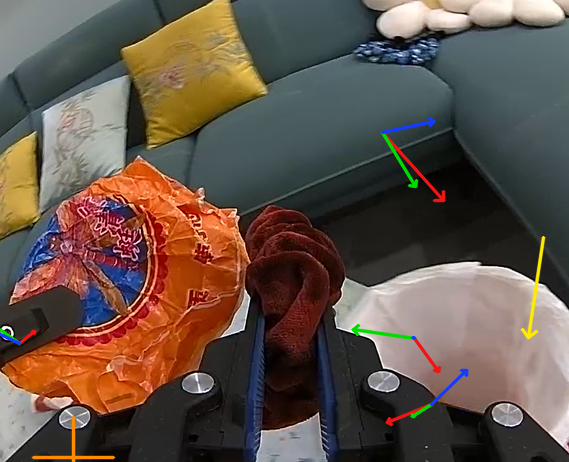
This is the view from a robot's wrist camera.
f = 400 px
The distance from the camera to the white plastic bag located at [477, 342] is 46.3cm.
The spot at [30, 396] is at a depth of 55.5cm.
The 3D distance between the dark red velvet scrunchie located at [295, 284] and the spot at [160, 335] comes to 6.3cm.
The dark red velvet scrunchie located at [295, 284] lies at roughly 11.2cm from the camera.
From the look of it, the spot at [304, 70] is 122.9cm from the camera.
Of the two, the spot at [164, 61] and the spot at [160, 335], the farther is the spot at [164, 61].
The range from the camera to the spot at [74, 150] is 120.4cm.
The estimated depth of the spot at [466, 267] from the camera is 41.3cm.
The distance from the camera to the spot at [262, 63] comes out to 126.5cm.
